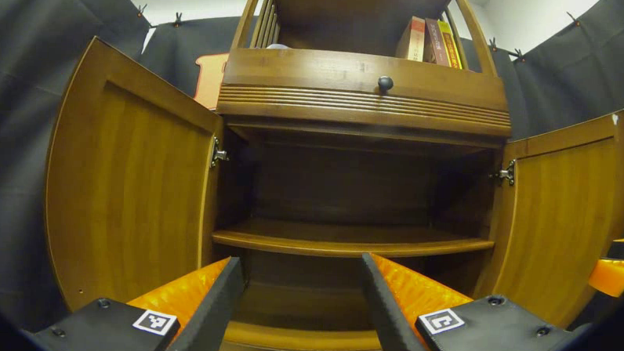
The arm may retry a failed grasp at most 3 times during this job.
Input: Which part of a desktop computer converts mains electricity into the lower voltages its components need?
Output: The power supply unit
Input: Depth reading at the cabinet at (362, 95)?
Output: Close to 15.5 inches.
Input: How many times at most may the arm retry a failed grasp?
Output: It may retry a failed grasp at most 3 times.
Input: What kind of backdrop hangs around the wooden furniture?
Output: Dark cloth or sheeting hangs around it, with pale wall showing above.
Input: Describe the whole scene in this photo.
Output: A brown wooden cabinet stands with both lower doors swung open, showing empty shelves inside. Above them is a drawer front with a dark knob, and a few books stand on an upper shelf. Two gripper fingers with orange parts and black-and-white square markers reach in from the bottom of the view.
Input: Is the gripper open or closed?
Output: The gripper is open, with a wide gap between its two fingers.
